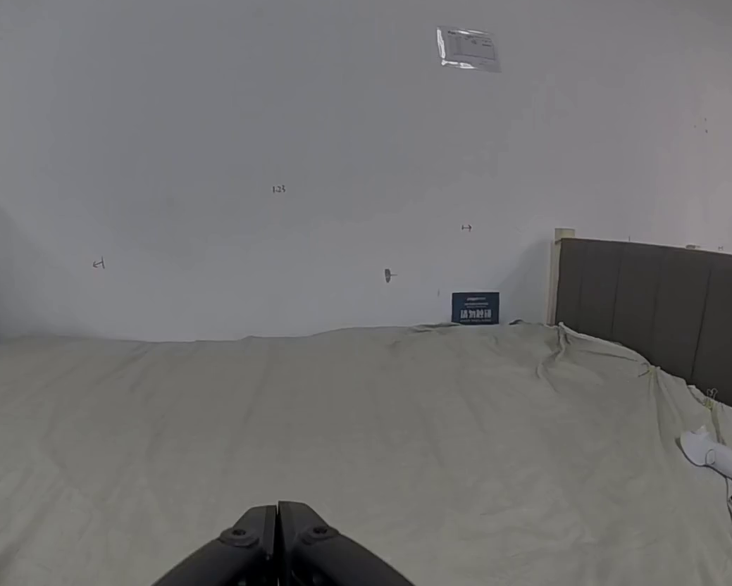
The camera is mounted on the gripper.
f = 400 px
Q1. Let me know the depth of the point at 113,99. Round it.
A1. 109 cm

Q2. What's the depth to the point at 556,319? Round it.
A2. 126 cm

Q3. Judge whether the point at 341,2 lies more than 60 cm away from the camera. Write 1 for yes and 0 for no.
A3. 1

Q4. Camera distance of the point at 367,325? Round it.
A4. 131 cm

Q5. What's the range from the camera to the point at 244,438? Round it.
A5. 56 cm

